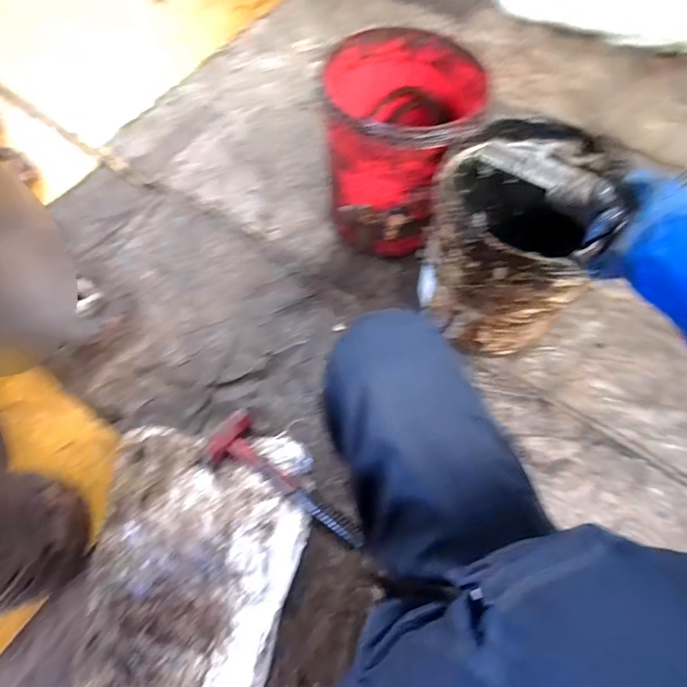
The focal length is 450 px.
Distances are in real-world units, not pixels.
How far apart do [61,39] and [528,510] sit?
182.1 cm

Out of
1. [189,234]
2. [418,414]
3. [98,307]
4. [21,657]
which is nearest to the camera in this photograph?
[418,414]

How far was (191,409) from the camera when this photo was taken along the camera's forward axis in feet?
2.742

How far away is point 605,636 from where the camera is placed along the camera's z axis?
7.96 inches

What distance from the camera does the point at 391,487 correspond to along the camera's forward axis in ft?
1.272

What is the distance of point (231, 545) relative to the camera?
72.8cm

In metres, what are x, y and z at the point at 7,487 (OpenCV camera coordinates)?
(-0.430, 0.184, 0.571)

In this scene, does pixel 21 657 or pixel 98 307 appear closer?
pixel 21 657

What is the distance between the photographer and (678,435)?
0.820 meters

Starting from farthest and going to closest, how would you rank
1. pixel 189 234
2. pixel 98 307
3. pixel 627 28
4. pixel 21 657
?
1. pixel 627 28
2. pixel 189 234
3. pixel 98 307
4. pixel 21 657

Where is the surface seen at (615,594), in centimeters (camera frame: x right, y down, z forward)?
(13.1, 12.1, 21.5)

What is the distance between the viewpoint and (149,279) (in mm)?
965

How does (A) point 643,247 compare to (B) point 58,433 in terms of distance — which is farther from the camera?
(B) point 58,433

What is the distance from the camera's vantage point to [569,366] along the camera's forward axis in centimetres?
88.8

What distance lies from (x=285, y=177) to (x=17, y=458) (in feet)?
2.651

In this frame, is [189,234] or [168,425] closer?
[168,425]

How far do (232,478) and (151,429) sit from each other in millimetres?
169

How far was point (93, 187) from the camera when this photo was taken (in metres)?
1.061

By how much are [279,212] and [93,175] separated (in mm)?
456

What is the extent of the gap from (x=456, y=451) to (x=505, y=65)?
4.309 feet

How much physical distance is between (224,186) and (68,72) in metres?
0.832

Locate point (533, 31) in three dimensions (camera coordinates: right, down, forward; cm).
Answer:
(61.1, -100.5, 143.9)

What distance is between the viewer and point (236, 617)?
67.8 cm
